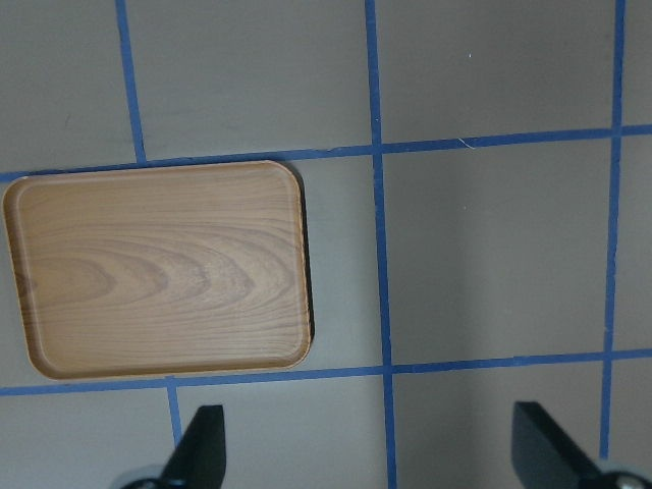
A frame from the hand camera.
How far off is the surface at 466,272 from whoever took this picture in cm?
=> 50.2 centimetres
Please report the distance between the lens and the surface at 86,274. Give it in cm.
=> 50.5 centimetres
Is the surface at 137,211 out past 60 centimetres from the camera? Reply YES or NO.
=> NO
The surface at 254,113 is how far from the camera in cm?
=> 47.5 centimetres
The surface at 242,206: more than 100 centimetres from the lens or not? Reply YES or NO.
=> NO
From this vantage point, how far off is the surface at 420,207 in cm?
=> 49.0 centimetres
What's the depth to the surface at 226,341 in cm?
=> 51.6 centimetres
